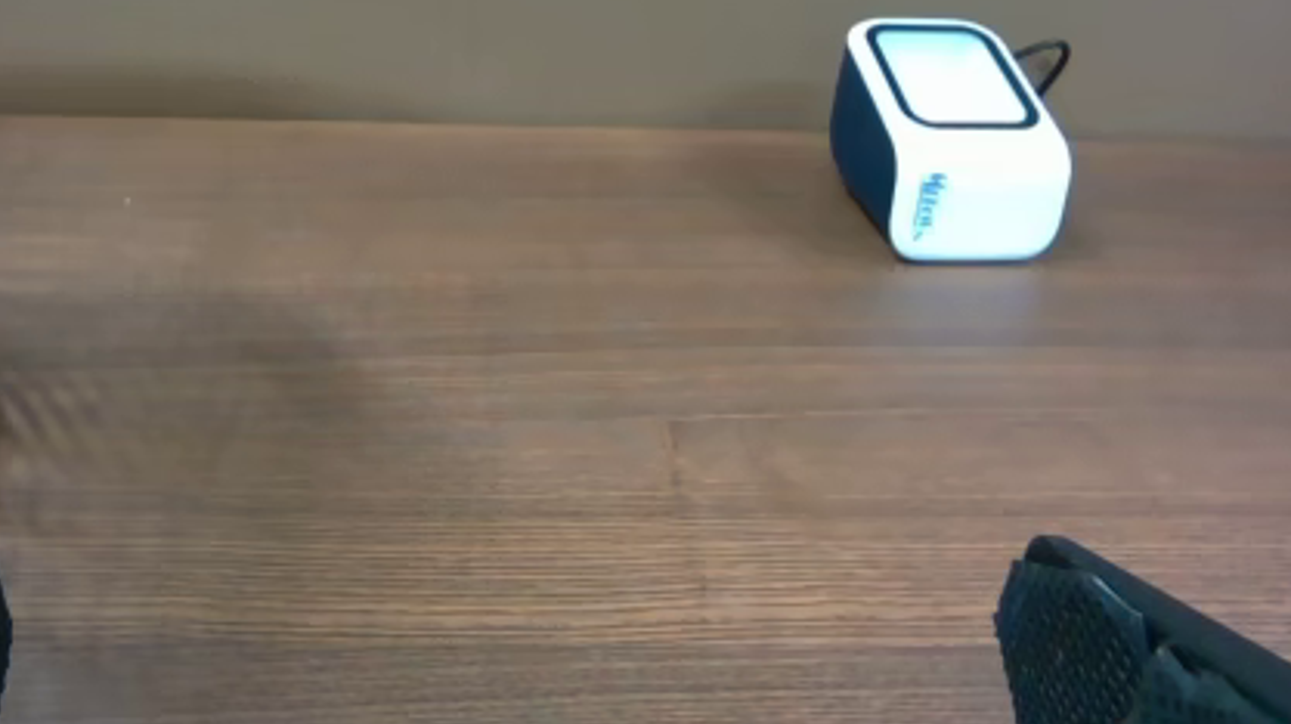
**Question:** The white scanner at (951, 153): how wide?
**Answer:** 11.4 centimeters.

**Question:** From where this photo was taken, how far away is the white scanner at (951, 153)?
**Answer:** 47.5 centimeters.

